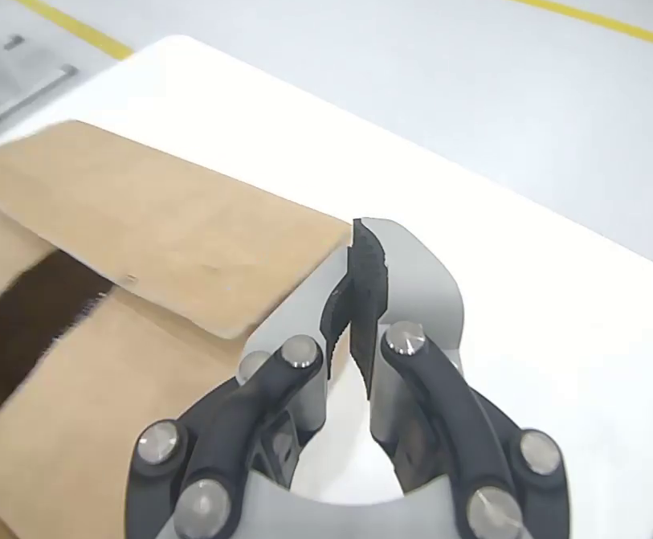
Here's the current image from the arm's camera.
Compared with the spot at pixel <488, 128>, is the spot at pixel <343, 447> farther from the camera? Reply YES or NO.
NO.
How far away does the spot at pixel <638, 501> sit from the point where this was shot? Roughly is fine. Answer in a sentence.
The depth of the spot at pixel <638, 501> is 11 inches.
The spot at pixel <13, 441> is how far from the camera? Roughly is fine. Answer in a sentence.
From where the picture was taken, the spot at pixel <13, 441> is about 9 inches away.
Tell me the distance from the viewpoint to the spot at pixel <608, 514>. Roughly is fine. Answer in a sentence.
The distance between the lens and the spot at pixel <608, 514> is 11 inches.
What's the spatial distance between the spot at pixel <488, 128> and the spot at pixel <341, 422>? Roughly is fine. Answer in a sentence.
The segment joining the spot at pixel <488, 128> and the spot at pixel <341, 422> has a length of 52 inches.
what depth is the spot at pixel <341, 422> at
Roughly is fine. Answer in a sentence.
The distance from the camera to the spot at pixel <341, 422> comes out to 14 inches.
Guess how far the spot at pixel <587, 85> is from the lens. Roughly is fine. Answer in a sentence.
The spot at pixel <587, 85> appears at a camera distance of 55 inches.
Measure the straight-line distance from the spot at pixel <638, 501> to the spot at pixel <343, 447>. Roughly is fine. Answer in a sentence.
The estimated distance from the spot at pixel <343, 447> to the spot at pixel <638, 501> is 10 inches.
